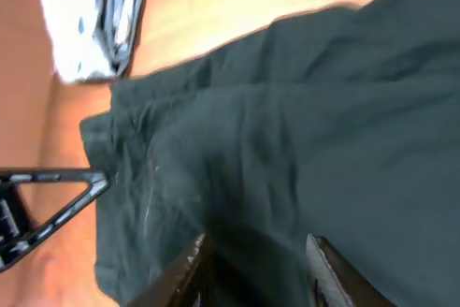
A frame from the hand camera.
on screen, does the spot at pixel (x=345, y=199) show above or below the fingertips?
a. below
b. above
b

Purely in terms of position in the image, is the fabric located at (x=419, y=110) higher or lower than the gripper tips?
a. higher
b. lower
a

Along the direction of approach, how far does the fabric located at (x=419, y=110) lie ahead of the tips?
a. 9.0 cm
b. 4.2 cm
a

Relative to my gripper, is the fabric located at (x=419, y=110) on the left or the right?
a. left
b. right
b

